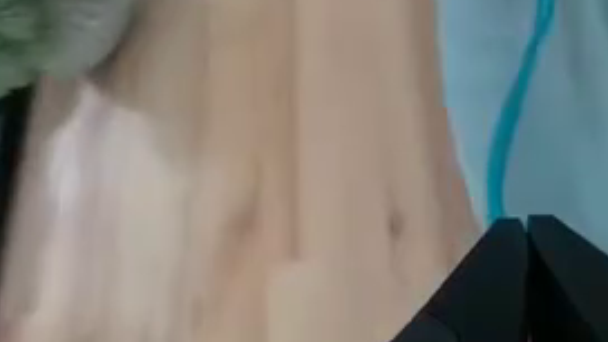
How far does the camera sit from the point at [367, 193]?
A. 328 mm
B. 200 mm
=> A
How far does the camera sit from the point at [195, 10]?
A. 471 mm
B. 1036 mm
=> A
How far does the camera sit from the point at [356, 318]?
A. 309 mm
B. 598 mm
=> A
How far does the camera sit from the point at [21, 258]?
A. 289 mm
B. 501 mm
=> B
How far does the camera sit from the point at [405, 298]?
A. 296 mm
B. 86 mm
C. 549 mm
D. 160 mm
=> A
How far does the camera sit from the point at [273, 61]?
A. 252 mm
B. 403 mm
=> B
